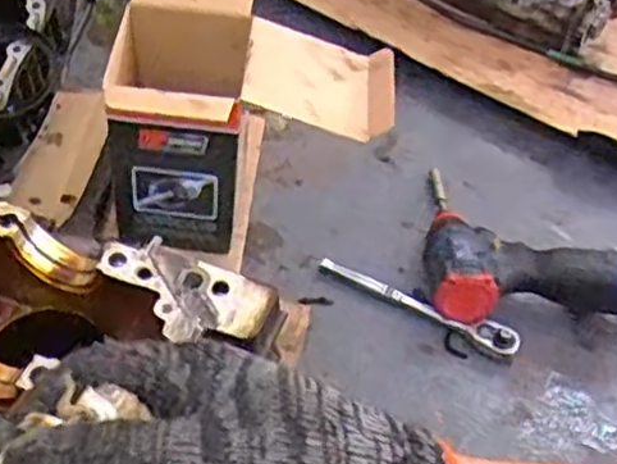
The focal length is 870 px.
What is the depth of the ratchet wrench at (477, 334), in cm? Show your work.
Edge pixels: (318, 268), (520, 345)
Physical span across the line of sight ≈ 20.3 cm
Span in the image = √((520 − 318)² + (345 − 268)²) = 216 px
Depth = focal length × physical span ÷ span in the image = 870 × 20.3 ÷ 216 = 81.8 cm
